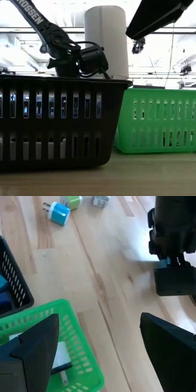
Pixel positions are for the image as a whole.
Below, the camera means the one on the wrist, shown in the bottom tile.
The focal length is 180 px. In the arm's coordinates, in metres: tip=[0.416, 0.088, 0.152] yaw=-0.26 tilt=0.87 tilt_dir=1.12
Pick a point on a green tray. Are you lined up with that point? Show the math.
Green tray: at (17, 326)
Where the gripper would land if lowered straight down: (70, 355)
Gap right in the picture ≈ -0.070 m
Gap up in the picture ≈ 0.029 m
Picture right, in the arm's axes = (cos(yaw), sin(yaw)) = (cos(-0.26), sin(-0.26)) = (0.966, -0.257)
Picture up, in the arm's axes = (-sin(yaw), cos(yaw)) = (0.257, 0.966)
Move = gap right × picture right + gap up × picture up = -0.070 × (0.966, -0.257) + 0.029 × (0.257, 0.966) = (-0.060, 0.046) m
Target = tip + move = (0.416, 0.088) + (-0.060, 0.046) = (0.356, 0.134) m
Length of the move = √((-0.060)² + 0.046²) = 0.076 m
Lined up (within 0.02 m)? 0.076 ≥ 0.02, so no
